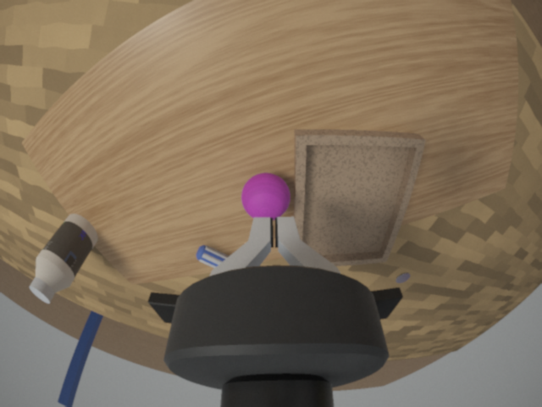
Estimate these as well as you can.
**What's the depth of the bottle at (63, 257) in this frame, in centimetres? Digits only.**
19.5

**Camera-wise, the ball at (265, 196) or the tray at (353, 191), which is closer?**
ball

**Can you tell how far pixel (331, 127) is from the camera, in centimetres? Digits only.**
18.3

**Looking at this photo, what's the depth of the coin at (402, 277), in centimetres? Digits only.**
29.9

**How much distance separates the camera from pixel (479, 137), in centimetres? Digits only.**
17.6

**Tell me how far into the scene pixel (118, 209) sits, measured from the camera. Use centimetres. Digits only.**
23.4

**What's farther from the viewpoint: pixel (286, 59) or pixel (313, 205)?**
pixel (313, 205)

